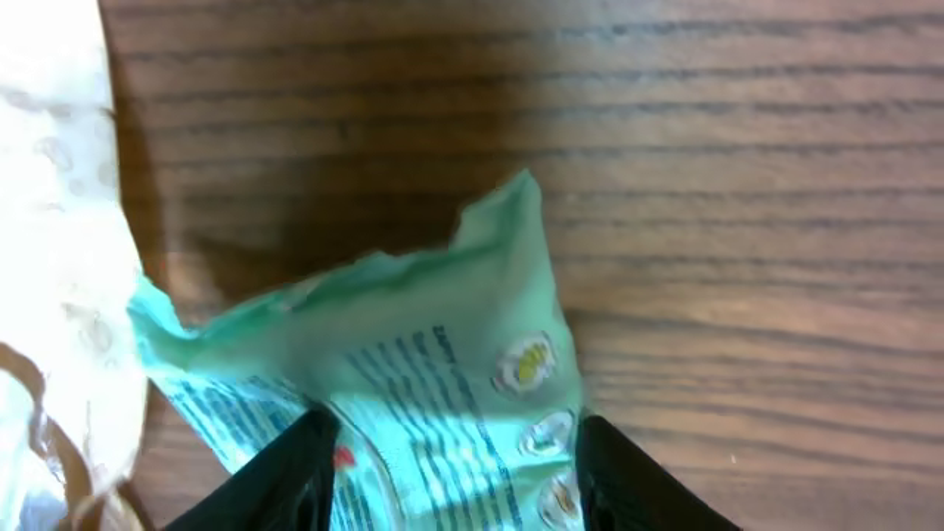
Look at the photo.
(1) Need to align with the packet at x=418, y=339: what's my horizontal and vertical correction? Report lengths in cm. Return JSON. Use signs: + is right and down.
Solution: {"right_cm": -0.8, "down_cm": -2.5}
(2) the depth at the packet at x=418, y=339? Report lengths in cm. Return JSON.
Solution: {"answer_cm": 8.2}
